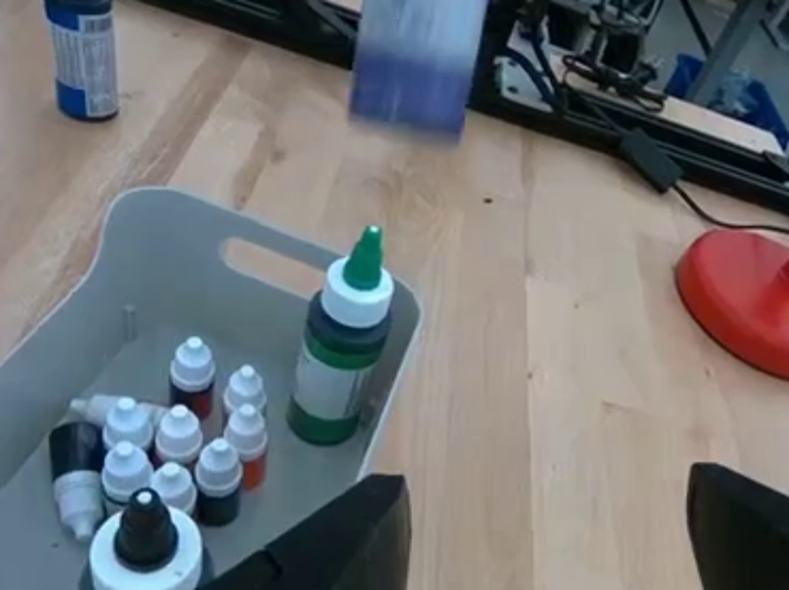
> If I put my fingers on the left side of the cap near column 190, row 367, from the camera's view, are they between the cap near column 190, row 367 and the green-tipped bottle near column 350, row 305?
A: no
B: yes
A
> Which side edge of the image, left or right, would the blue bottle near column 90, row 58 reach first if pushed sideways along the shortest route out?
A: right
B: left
B
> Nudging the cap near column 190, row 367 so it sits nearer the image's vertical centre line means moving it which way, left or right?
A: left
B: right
B
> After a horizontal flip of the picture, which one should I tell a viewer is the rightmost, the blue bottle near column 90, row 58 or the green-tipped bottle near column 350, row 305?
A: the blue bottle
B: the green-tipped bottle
A
